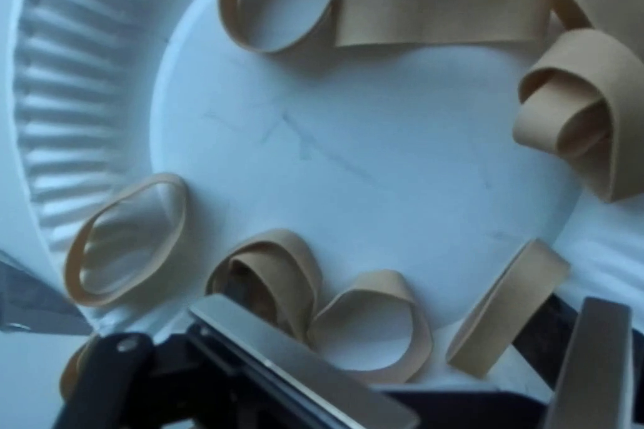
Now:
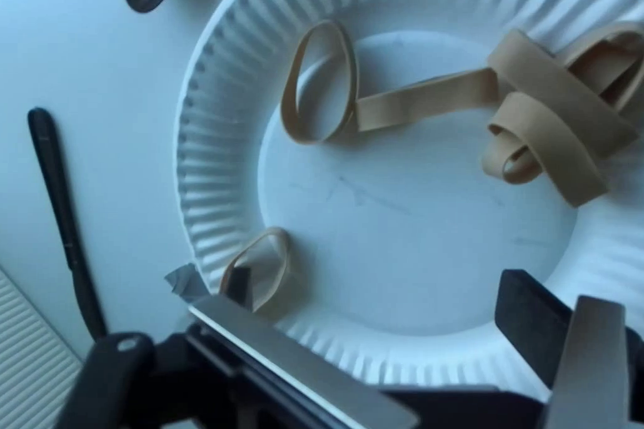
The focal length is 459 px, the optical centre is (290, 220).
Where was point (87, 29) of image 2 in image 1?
out of view
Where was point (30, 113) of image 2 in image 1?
out of view
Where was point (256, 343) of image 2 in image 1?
on the gripper
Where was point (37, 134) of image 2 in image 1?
out of view
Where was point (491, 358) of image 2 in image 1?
hidden
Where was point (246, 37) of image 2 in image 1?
out of view
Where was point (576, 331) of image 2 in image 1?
on the gripper
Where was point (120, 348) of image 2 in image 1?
on the gripper
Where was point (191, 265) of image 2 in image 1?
out of view
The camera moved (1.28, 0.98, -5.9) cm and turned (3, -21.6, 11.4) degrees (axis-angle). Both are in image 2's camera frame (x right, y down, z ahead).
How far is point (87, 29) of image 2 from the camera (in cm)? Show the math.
In image 1: out of view, so can't triangulate
Depth ≈ 25.0 cm
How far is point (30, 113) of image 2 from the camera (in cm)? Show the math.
In image 1: out of view, so can't triangulate
Depth ≈ 28.8 cm
